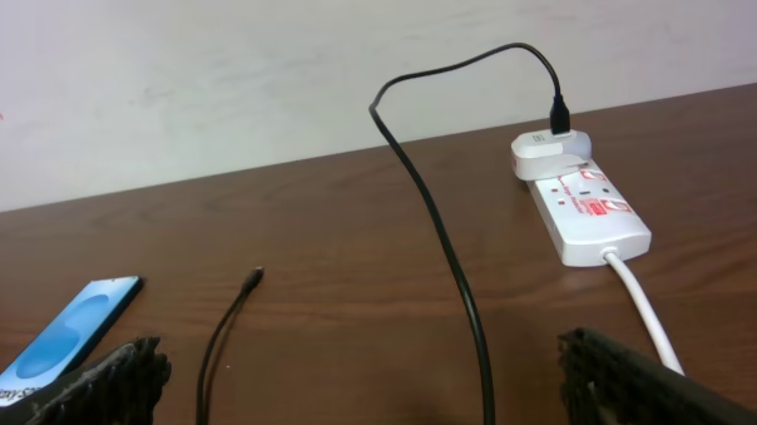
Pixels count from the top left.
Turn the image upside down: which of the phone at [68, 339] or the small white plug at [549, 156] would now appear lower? The small white plug.
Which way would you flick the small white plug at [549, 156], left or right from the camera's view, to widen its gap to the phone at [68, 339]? Right.
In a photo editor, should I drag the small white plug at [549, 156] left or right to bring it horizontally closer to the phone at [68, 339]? Left.
